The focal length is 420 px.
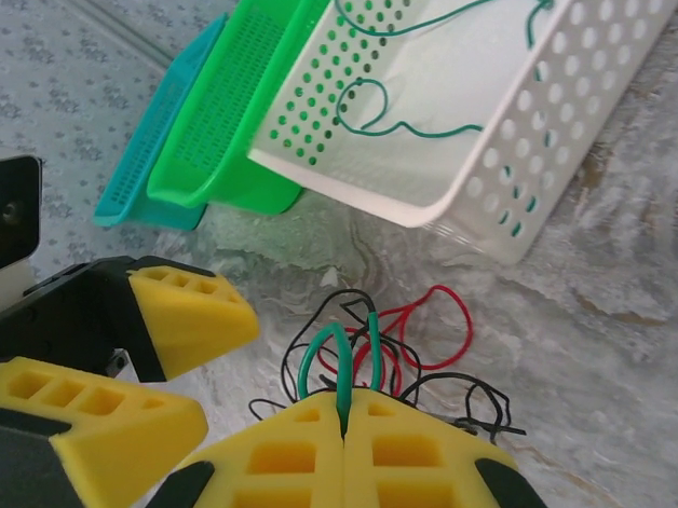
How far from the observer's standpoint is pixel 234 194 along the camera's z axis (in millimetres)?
393

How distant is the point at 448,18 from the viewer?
0.370 metres

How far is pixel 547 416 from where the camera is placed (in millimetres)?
189

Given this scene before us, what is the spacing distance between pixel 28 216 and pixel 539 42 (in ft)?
0.706

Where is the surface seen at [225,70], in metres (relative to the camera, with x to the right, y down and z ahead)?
(-0.157, -0.253, 0.577)

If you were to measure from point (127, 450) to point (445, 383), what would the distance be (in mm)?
166

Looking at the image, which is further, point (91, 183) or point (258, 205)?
point (91, 183)

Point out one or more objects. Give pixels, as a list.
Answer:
- held green cable [344,367]

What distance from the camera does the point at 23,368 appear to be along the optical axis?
132 millimetres

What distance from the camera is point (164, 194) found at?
0.454 m

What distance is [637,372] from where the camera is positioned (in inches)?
6.78

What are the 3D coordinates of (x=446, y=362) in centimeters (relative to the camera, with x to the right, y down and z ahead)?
(6.1, 6.2, 23.8)

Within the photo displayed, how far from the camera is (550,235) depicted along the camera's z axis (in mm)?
224

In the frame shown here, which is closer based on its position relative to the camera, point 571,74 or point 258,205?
point 571,74

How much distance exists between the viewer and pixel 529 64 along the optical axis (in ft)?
0.560

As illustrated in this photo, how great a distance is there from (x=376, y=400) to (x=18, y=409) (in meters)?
0.104

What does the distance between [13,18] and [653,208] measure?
3.014 feet

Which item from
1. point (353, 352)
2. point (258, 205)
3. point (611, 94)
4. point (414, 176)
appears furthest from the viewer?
point (258, 205)
